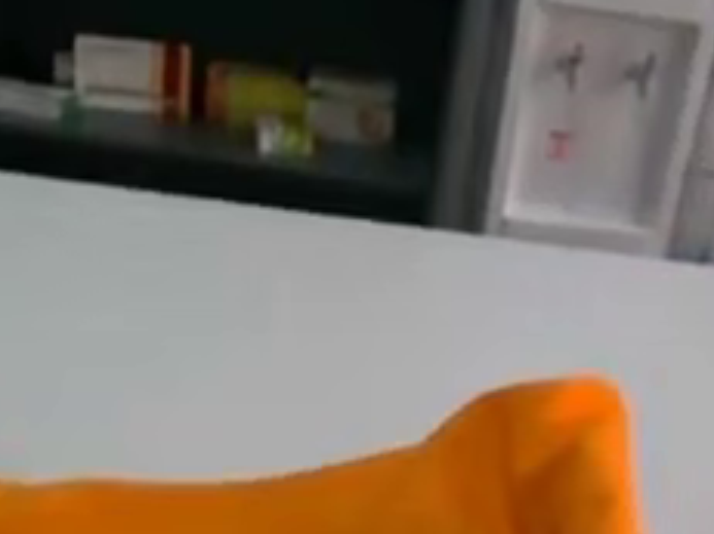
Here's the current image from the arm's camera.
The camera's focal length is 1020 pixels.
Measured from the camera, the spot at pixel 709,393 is forty-five centimetres away.
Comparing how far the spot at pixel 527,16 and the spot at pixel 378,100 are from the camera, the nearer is the spot at pixel 527,16.
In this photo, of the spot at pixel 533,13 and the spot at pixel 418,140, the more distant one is the spot at pixel 418,140.
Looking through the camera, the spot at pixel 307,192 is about one hundred ninety centimetres away.
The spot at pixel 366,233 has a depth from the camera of fifty-seven centimetres.
